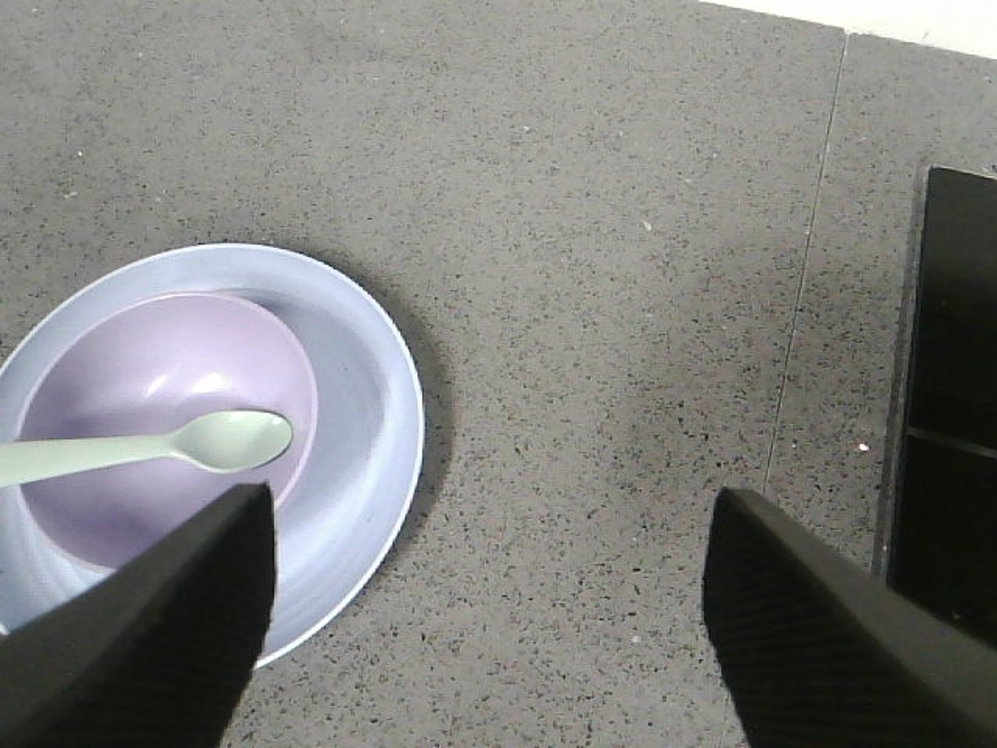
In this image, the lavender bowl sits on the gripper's left.
